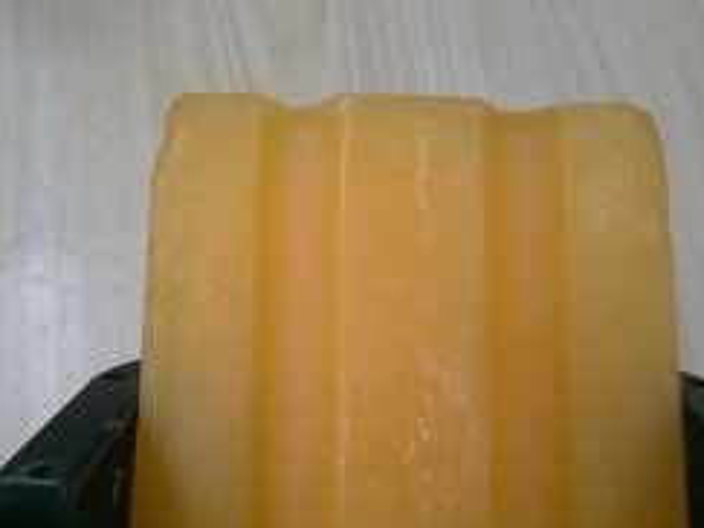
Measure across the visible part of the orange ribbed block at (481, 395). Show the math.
True size ~ 6.5 cm
Edge pixels: (143, 395), (679, 395)
Size in the image = 679 - 143 = 536 px
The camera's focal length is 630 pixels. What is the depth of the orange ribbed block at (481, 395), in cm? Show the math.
Distance from the camera = focal length * true size / size in the image = 630 * 6.5 / 536 = 7.6 cm
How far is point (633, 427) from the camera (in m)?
0.075
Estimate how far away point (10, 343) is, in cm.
21.8
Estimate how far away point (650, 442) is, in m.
0.075
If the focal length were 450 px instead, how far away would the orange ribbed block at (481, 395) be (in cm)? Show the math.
Distance from the camera = focal length * true size / size in the image = 450 * 6.5 / 536 = 5.5 cm
